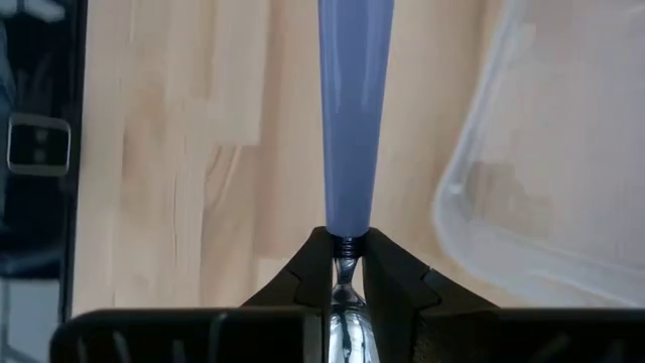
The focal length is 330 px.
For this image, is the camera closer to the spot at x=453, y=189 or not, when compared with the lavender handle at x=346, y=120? no
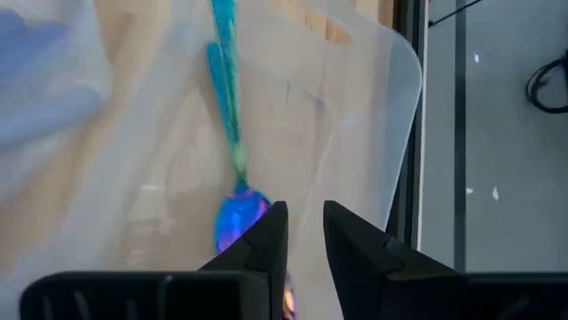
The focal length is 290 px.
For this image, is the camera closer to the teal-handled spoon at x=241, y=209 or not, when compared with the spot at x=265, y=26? yes
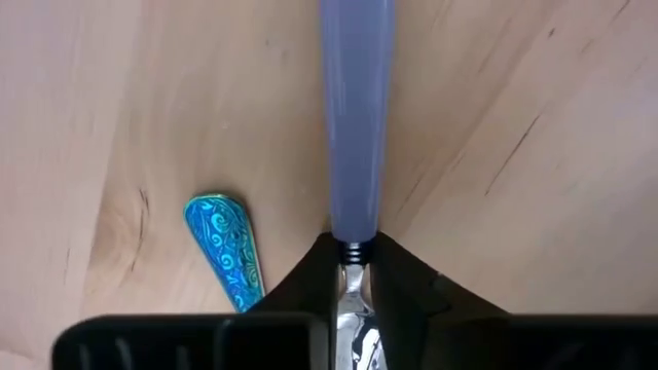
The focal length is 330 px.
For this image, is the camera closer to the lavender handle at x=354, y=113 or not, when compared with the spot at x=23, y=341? yes
